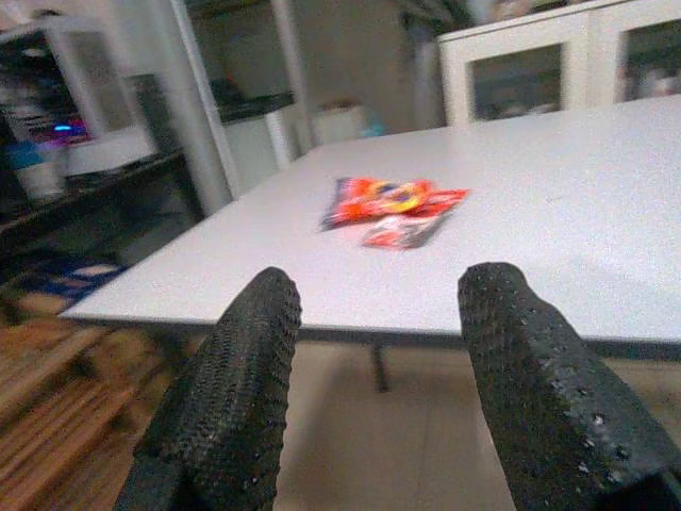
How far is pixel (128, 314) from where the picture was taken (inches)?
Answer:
approx. 17.1 inches
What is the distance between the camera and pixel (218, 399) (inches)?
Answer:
approx. 2.4 inches
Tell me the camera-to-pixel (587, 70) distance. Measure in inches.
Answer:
approx. 41.6 inches
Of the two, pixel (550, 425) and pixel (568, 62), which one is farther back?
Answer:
pixel (568, 62)
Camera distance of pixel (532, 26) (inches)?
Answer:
approx. 41.2 inches
